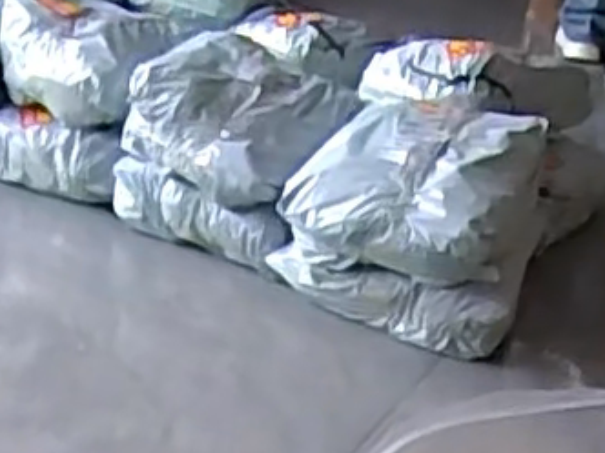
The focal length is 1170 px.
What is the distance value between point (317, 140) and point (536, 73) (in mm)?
392

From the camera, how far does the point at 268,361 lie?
1.573 m

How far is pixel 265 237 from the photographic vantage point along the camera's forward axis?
169.3 centimetres

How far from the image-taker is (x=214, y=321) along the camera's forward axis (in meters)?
1.654

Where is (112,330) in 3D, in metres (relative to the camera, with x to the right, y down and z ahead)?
(-0.266, 0.145, 1.622)

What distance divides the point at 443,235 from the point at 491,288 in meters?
0.125

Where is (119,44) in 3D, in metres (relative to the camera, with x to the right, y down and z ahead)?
(-0.280, -0.278, 1.787)

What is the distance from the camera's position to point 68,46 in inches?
70.62

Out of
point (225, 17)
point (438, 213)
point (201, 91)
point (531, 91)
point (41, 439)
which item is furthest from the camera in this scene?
point (225, 17)

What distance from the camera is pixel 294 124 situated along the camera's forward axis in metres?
1.722

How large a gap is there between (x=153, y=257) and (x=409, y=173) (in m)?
0.432

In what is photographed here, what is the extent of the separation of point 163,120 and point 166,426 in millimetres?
498

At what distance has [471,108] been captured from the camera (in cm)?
178.9

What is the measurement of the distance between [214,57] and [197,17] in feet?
1.120

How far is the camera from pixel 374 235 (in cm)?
156.7

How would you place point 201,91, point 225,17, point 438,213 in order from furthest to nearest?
1. point 225,17
2. point 201,91
3. point 438,213

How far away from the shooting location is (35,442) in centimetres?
133.4

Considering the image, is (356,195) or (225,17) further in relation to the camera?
(225,17)

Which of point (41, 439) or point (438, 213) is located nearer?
point (41, 439)

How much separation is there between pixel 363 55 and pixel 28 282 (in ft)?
2.283

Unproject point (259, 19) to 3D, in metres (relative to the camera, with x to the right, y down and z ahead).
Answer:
(-0.075, -0.362, 2.051)

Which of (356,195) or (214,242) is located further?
(214,242)

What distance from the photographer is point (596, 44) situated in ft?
9.394
